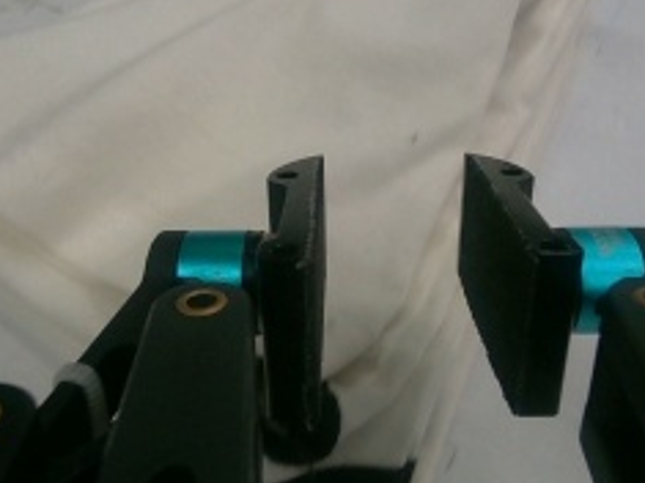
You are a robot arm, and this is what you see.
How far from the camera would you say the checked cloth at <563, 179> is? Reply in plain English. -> I don't see any checked cloth in this image.
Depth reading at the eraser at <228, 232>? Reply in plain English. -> I can't spot any eraser.
